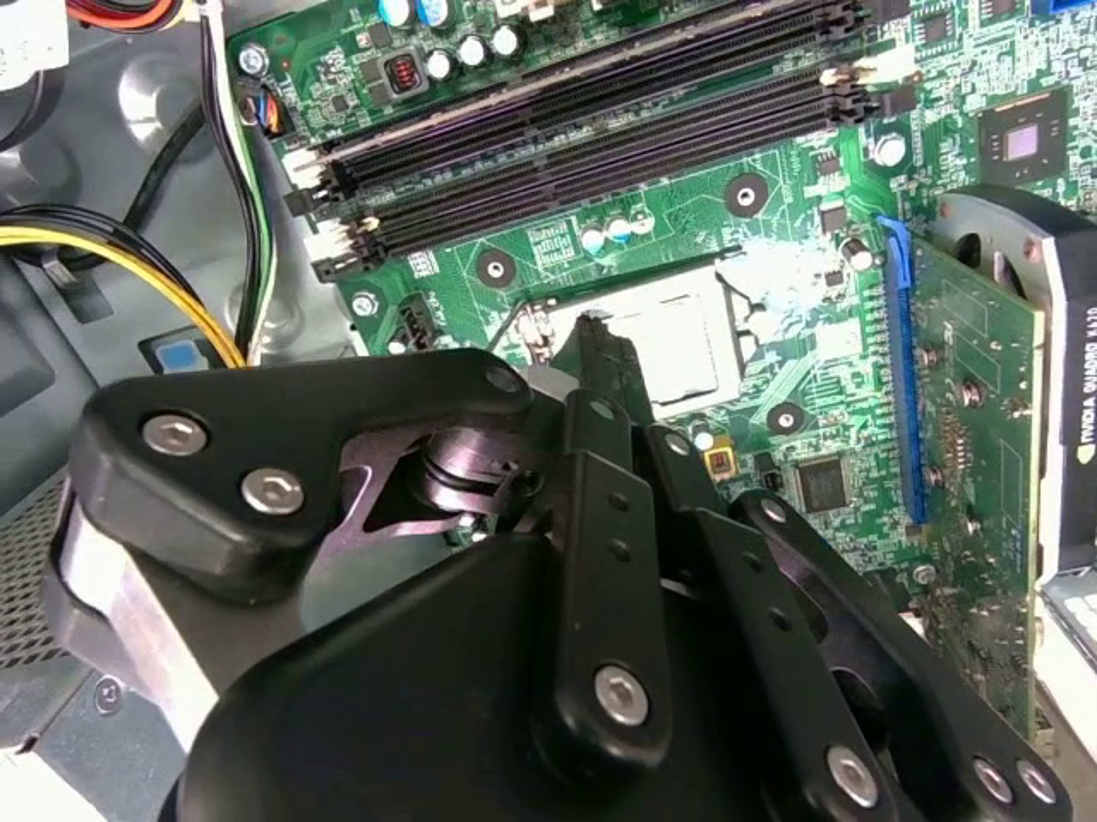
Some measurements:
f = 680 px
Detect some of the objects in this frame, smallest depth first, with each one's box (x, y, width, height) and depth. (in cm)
- black cable: [0, 68, 65, 84], 13.1 cm
- black cable: [0, 204, 201, 99], 16.7 cm
- yellow cable: [0, 226, 245, 142], 19.9 cm
- green motherboard: [231, 0, 866, 735], 20.5 cm
- black cable: [201, 15, 61, 341], 20.7 cm
- black cable: [15, 103, 191, 169], 21.1 cm

